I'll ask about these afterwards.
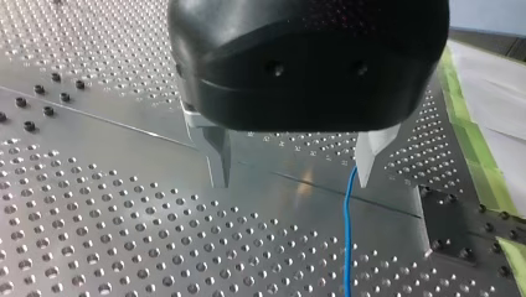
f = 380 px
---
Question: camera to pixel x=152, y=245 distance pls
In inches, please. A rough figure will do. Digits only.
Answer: 12

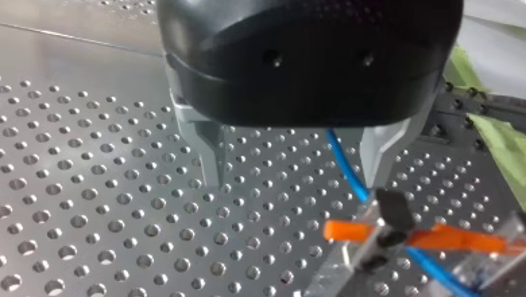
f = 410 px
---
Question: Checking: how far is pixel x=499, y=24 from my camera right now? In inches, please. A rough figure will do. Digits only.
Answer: 25

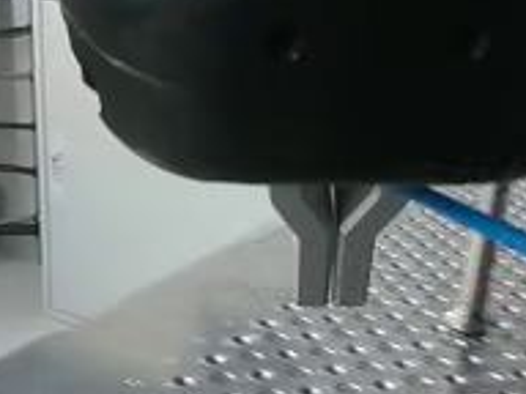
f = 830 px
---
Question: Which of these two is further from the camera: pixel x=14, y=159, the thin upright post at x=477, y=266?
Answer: pixel x=14, y=159

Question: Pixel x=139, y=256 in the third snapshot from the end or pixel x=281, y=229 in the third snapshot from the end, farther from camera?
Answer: pixel x=281, y=229 in the third snapshot from the end

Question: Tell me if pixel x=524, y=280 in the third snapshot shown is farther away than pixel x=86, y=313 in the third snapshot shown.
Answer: no

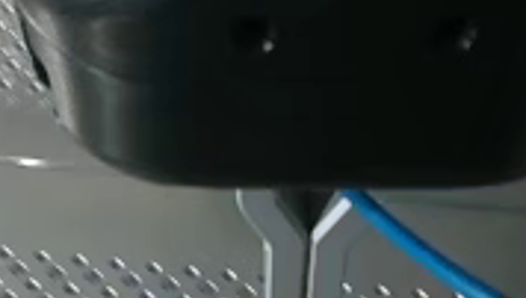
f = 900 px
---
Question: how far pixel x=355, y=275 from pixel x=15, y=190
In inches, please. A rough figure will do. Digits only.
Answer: 8

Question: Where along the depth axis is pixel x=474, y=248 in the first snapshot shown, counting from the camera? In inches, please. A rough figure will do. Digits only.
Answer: 16

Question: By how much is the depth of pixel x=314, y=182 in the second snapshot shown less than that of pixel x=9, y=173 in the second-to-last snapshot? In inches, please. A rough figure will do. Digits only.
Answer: 70

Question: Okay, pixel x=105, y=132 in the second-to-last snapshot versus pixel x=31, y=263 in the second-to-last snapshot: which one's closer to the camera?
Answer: pixel x=105, y=132 in the second-to-last snapshot

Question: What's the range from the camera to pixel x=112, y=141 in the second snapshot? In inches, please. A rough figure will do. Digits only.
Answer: 11

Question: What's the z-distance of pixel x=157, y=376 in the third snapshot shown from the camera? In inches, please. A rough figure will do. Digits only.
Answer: 11

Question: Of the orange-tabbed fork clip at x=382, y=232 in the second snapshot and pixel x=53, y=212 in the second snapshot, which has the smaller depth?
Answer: orange-tabbed fork clip at x=382, y=232 in the second snapshot

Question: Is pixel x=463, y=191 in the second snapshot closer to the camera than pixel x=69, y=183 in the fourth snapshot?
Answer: yes

